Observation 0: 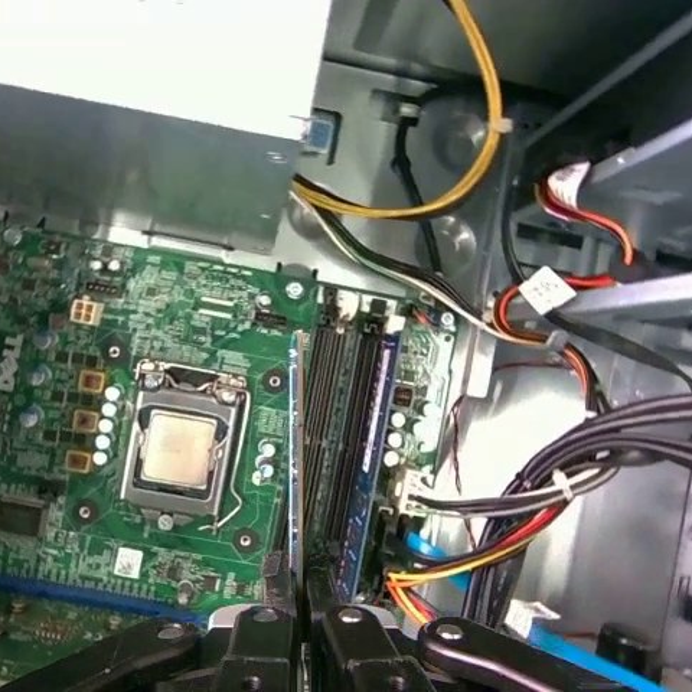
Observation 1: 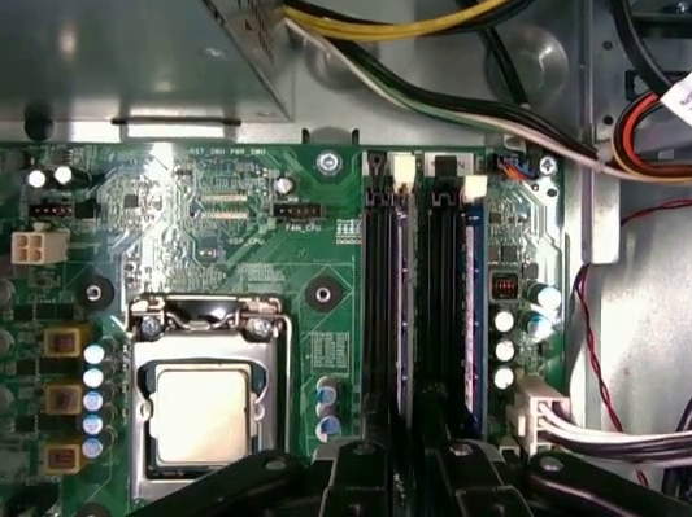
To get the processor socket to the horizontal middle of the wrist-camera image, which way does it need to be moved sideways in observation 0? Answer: right
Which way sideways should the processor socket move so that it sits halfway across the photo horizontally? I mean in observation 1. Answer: right
